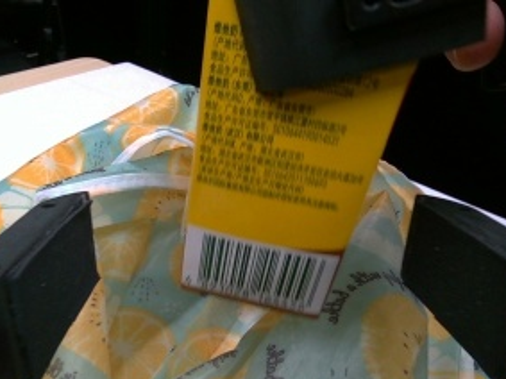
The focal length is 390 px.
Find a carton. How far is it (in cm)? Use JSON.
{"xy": [288, 168], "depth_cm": 8.4}
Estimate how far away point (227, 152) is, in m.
0.085
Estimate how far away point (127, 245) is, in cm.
19.8
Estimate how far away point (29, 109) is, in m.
0.363
